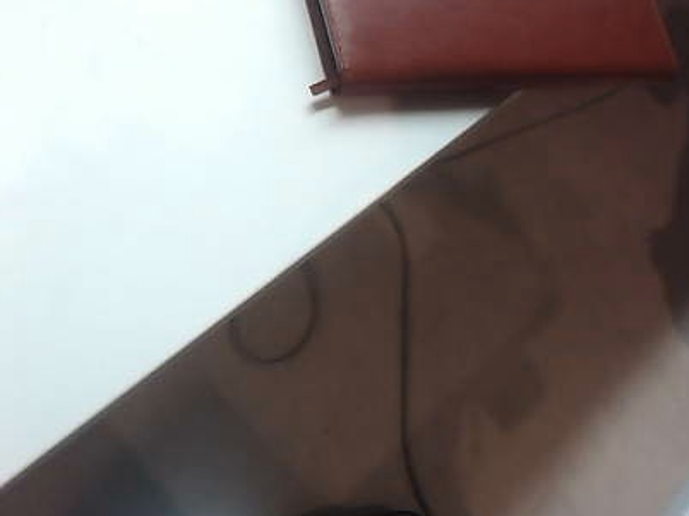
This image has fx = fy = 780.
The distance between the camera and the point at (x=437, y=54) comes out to 409 millimeters.
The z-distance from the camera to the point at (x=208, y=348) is 1098 millimeters.
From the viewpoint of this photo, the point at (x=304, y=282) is 1187 millimeters away.
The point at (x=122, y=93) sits 363 millimeters from the camera.
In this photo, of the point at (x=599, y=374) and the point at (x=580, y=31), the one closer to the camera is the point at (x=580, y=31).
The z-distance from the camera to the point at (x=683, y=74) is 1636 millimeters.
